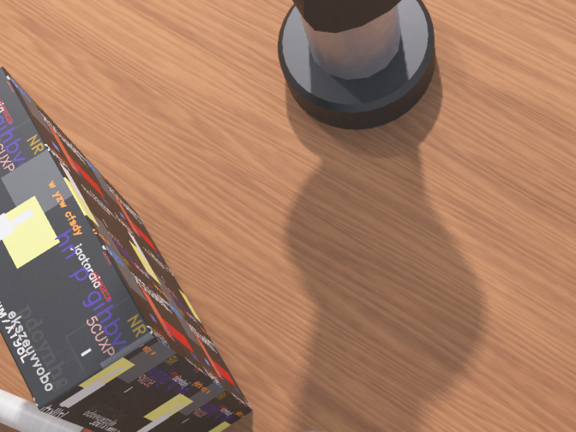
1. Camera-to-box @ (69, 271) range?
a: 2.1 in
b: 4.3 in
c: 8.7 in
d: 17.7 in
d: 17.7 in
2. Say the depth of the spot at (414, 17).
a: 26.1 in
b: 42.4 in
a: 26.1 in
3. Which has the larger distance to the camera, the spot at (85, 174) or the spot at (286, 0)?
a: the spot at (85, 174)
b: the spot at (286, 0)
b: the spot at (286, 0)
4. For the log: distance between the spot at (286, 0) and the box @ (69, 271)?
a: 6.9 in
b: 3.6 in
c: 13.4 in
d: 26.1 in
c: 13.4 in
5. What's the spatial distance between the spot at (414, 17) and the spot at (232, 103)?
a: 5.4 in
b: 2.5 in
a: 5.4 in
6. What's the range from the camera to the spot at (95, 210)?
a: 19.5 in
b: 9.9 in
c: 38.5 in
a: 19.5 in
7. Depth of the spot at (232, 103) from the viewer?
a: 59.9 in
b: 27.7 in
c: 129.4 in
b: 27.7 in
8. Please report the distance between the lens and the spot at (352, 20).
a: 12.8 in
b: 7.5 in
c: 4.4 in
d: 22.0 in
d: 22.0 in
